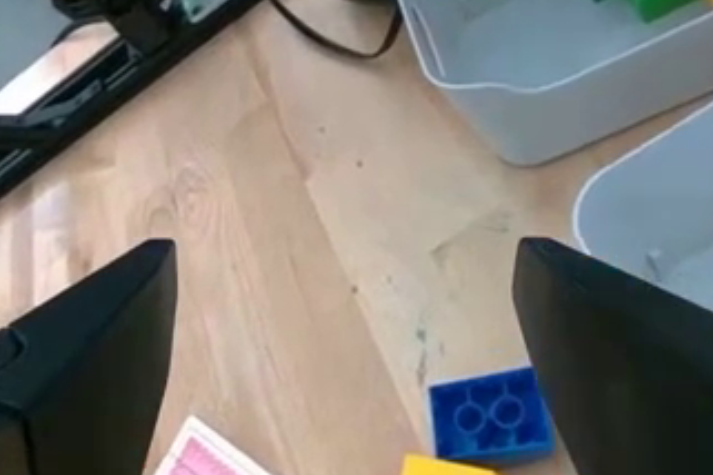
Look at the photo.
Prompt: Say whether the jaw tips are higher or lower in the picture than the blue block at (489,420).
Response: In the picture, the jaw tips appear higher than the blue block at (489,420).

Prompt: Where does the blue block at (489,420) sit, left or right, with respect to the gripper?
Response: Looks like right.

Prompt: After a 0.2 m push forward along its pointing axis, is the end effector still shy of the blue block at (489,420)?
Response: nope

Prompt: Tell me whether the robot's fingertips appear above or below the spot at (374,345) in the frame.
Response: The robot's fingertips appear above the spot at (374,345) in the frame.

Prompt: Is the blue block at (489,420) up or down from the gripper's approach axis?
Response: The gripper should go down.

